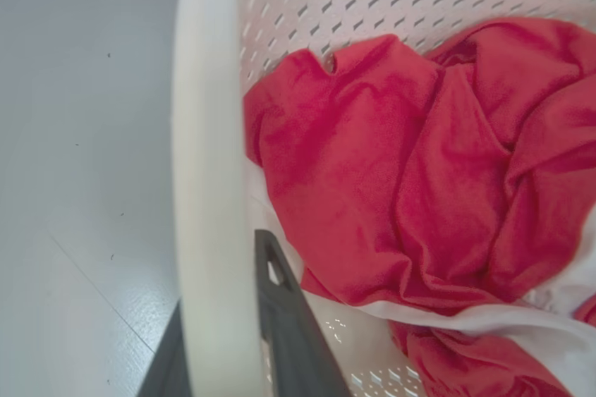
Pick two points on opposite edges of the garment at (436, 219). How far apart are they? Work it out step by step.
True size ~ 18.2 cm
Opposite edges: (409, 361), (473, 27)
Size in pixels = sqrt((473 - 409)**2 + (361 - 27)**2) = 340 px
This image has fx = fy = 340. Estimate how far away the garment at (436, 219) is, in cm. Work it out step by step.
Distance from the camera = focal length * true size / size in pixels = 340 * 18.2 / 340 = 18.2 cm
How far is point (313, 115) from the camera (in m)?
0.194
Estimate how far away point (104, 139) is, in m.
0.196
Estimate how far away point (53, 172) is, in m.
0.191
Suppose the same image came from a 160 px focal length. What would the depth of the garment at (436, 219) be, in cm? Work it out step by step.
Distance from the camera = focal length * true size / size in pixels = 160 * 18.2 / 340 = 8.6 cm
